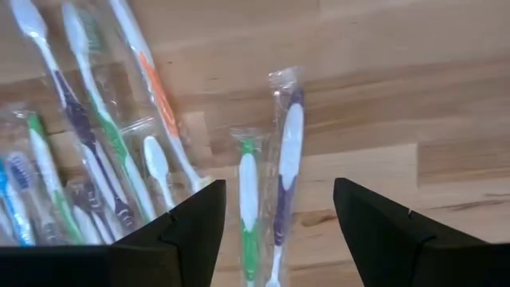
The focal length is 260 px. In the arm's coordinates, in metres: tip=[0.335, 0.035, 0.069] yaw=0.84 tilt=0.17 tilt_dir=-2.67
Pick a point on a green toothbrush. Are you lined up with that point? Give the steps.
Green toothbrush: pixel (37, 136)
Spot straight below the gripper: (292, 138)
Error right in the picture ≈ -0.201 m
Error up in the picture ≈ -0.005 m
Picture right, in the arm's axes = (cos(yaw), sin(yaw)) = (cos(0.84), sin(0.84)) = (0.667, 0.745)
Picture up, in the arm's axes = (-sin(yaw), cos(yaw)) = (-0.745, 0.667)
Move = error right * picture right + error up * picture up = -0.201 * (0.667, 0.745) + (-0.005) * (-0.745, 0.667) = (-0.130, -0.153) m
New position = tip + move = (0.335, 0.035) + (-0.130, -0.153) = (0.205, -0.118) m
Length of the move = sqrt((-0.130)^2 + (-0.153)^2) = 0.201 m
Lined up (within 0.02 m)? 0.201 >= 0.02, so no
